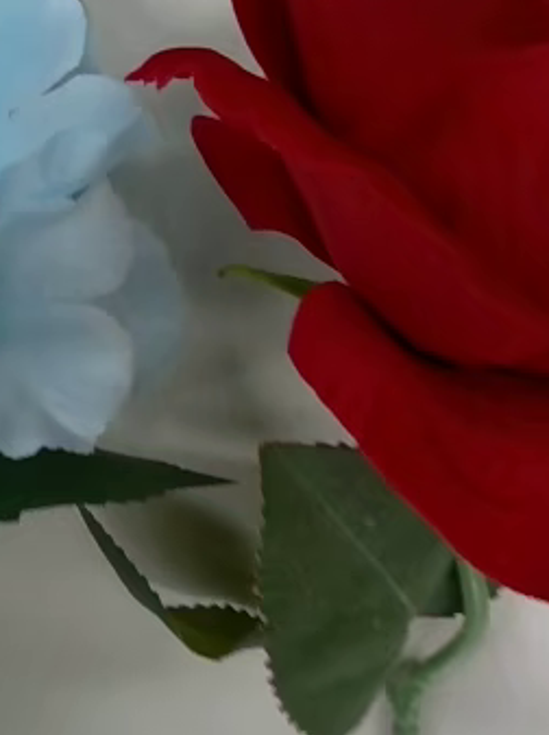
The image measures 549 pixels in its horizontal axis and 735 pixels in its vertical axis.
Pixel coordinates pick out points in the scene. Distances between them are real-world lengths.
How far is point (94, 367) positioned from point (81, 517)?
0.057 m

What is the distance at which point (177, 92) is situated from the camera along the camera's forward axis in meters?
0.144

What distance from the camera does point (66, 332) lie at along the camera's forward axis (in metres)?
0.129

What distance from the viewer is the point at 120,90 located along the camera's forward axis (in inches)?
4.92

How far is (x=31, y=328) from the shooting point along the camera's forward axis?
0.128 metres

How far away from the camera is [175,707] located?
18.7 centimetres

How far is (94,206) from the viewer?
127mm

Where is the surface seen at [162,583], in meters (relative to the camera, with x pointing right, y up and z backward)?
(-0.023, -0.044, -0.178)

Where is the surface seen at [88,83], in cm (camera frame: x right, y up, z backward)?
(-2.6, 4.0, -12.2)

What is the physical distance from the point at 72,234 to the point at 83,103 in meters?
0.018

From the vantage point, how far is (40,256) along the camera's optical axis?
125 millimetres

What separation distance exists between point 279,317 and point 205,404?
0.023m

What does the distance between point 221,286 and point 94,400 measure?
0.035 metres

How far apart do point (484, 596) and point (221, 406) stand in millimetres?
60

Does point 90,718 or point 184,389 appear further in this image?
point 90,718

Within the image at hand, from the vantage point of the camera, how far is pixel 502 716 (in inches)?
6.49

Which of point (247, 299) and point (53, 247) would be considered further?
point (247, 299)

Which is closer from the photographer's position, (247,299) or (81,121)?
(81,121)

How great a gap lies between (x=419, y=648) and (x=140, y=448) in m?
0.067

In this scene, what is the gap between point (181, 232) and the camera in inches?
5.99

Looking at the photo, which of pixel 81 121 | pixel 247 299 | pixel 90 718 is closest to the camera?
pixel 81 121

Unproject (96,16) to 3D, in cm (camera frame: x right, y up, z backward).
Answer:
(-2.9, 5.8, -14.4)

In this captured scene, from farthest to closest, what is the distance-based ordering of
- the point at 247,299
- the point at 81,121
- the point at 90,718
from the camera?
the point at 90,718, the point at 247,299, the point at 81,121
